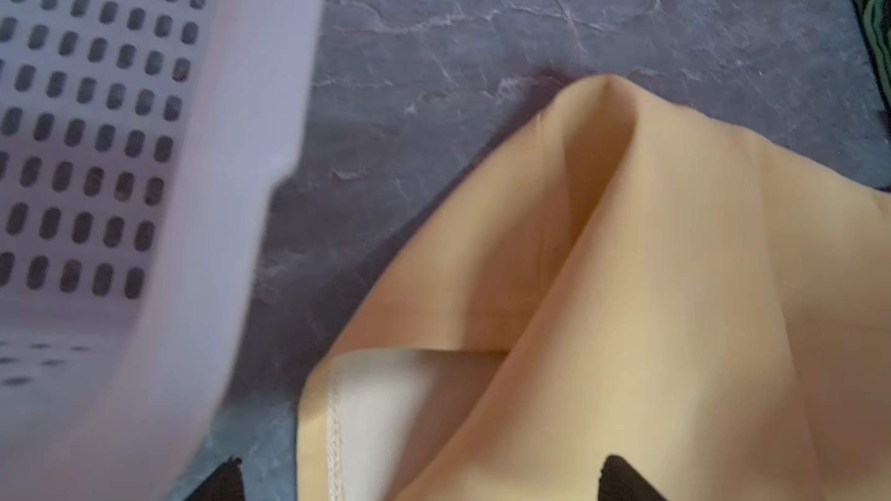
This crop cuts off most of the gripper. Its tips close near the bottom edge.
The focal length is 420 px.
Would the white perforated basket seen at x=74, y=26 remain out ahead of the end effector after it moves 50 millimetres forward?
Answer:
Yes
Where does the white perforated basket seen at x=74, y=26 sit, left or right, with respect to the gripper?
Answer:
Left
